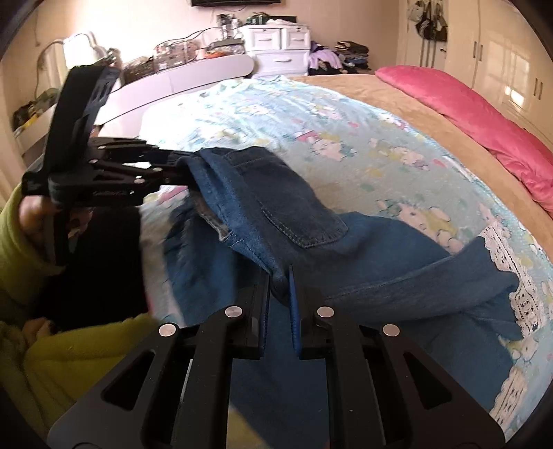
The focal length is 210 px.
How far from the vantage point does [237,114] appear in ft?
1.566

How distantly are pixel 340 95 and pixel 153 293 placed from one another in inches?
28.13

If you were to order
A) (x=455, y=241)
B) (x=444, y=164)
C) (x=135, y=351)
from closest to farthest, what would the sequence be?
(x=135, y=351) < (x=455, y=241) < (x=444, y=164)

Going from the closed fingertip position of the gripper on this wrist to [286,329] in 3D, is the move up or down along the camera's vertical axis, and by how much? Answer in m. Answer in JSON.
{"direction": "down", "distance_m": 0.049}

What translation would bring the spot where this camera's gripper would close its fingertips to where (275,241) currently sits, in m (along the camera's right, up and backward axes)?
(-0.002, 0.023, -0.003)

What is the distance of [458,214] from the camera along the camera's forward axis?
0.778 feet

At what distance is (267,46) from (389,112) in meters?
1.304

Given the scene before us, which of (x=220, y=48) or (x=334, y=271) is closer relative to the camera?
(x=334, y=271)

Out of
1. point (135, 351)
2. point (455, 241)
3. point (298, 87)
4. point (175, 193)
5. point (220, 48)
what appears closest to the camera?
point (135, 351)

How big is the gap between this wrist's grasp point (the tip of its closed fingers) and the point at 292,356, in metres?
0.068

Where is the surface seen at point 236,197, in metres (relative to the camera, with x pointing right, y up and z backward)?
(-0.027, 0.016, -0.146)

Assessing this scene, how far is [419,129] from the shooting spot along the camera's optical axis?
1.501ft

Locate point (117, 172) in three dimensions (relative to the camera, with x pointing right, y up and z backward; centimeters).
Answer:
(-12.2, 3.7, -12.9)

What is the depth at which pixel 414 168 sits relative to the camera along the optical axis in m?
0.316

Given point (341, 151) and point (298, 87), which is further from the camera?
point (298, 87)

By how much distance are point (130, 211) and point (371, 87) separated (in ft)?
3.269

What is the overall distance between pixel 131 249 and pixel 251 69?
1.523 m

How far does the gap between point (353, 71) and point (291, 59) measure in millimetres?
711

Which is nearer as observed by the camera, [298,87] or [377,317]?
[377,317]

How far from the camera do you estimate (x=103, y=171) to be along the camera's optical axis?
12.1 centimetres

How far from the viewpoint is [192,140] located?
38.6 centimetres

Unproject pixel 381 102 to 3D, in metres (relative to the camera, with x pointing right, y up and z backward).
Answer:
(0.368, 0.415, -0.599)

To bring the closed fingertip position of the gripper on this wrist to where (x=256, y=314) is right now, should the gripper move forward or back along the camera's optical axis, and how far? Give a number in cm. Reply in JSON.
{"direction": "back", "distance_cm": 5.1}

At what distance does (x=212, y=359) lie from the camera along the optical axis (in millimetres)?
52

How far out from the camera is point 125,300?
0.582ft

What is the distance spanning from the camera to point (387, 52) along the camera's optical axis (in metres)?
2.025

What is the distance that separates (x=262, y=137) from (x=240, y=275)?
295 mm
